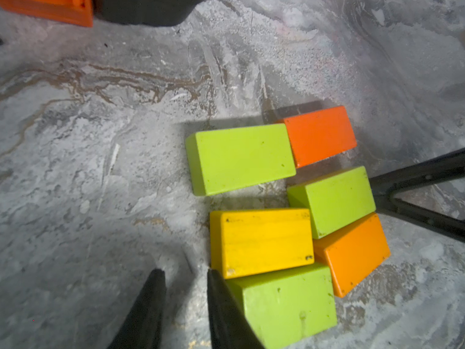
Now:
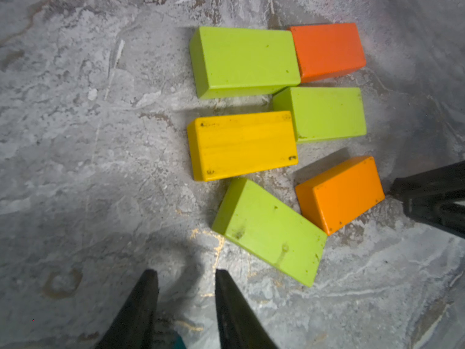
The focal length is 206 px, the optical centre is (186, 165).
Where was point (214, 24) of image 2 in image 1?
[209, 116]
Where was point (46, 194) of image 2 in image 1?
[30, 329]
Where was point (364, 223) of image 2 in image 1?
[365, 303]
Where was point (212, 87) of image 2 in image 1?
[209, 193]
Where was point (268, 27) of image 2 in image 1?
[262, 113]
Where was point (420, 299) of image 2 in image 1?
out of view
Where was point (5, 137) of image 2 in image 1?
out of view
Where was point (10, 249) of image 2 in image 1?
out of view
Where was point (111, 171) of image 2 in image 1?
[102, 290]
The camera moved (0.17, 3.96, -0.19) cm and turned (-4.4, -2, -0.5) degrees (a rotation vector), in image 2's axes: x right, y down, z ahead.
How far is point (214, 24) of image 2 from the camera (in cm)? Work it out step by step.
Same point in image 1: (209, 116)
Lens distortion: small, but non-square pixels can throw off triangulation
Depth by eye ~ 11.5 cm
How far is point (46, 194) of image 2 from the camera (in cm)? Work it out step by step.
Same point in image 1: (30, 329)
Lens distortion: small, but non-square pixels can throw off triangulation
Depth by eye ~ 8.6 cm
